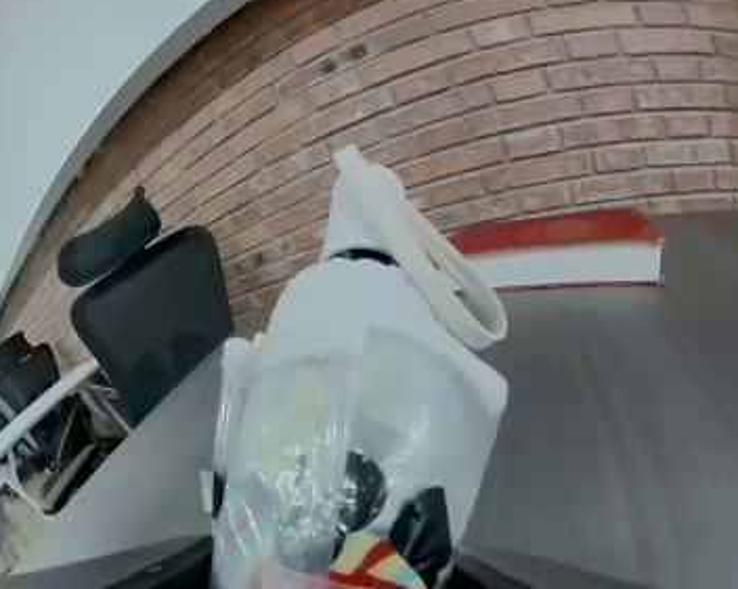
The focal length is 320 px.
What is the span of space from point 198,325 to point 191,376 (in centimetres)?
29.6

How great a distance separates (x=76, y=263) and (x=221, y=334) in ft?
1.57

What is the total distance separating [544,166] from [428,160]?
9.79 inches

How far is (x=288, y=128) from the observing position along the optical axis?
76.4 centimetres

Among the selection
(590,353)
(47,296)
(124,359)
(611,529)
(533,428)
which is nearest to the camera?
(611,529)

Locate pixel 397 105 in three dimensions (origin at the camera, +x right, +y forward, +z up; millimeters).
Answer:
(68, 696, 420)

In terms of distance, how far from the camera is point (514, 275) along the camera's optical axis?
0.40 metres

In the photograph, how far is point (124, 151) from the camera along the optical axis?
876 millimetres

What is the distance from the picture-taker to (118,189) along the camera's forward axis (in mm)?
941

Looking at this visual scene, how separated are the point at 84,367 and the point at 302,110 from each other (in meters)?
1.74

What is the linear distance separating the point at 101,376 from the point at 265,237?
133.9cm

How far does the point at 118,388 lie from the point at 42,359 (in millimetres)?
1467

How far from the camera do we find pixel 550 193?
0.69 meters

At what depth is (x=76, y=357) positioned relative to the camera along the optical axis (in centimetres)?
150.8

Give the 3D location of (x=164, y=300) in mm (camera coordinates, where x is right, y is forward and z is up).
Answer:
(-545, 761, 7)

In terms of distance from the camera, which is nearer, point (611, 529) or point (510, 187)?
point (611, 529)

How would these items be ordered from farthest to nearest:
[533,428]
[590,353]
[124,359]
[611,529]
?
[124,359]
[590,353]
[533,428]
[611,529]

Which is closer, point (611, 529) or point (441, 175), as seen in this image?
point (611, 529)

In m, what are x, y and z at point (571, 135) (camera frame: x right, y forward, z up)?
(0.425, 0.628, 0.355)

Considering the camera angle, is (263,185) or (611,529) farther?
(263,185)

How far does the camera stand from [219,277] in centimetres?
77.2

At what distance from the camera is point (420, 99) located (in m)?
0.68

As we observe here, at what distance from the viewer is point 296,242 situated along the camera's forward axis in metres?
0.88
